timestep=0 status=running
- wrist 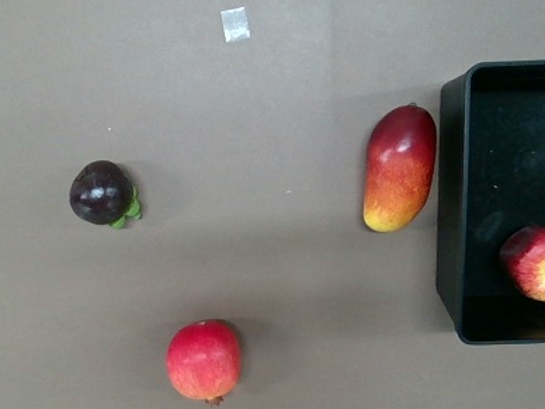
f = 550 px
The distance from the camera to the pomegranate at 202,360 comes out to 519 mm.
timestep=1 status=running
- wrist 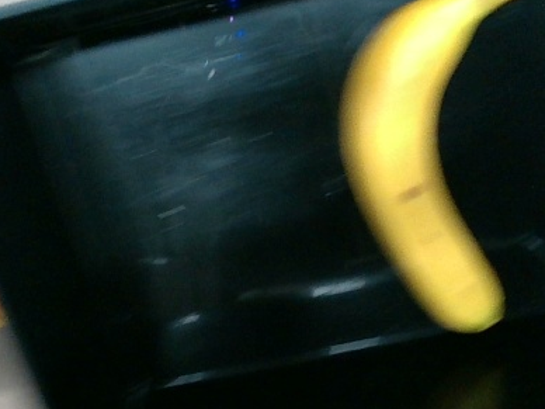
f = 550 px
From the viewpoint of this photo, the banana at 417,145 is 269 mm away.
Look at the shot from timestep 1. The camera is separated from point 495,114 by 299 mm.
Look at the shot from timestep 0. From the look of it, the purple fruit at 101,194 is 506 mm from the camera.
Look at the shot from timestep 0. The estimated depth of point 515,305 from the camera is 548 mm.
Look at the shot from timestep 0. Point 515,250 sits 530 mm from the camera.
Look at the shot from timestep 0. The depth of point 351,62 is 536 mm.
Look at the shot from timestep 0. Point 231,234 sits 563 mm from the camera.
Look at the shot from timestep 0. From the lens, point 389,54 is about 535 mm away.
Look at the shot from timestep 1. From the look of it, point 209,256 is 319 mm from the camera.
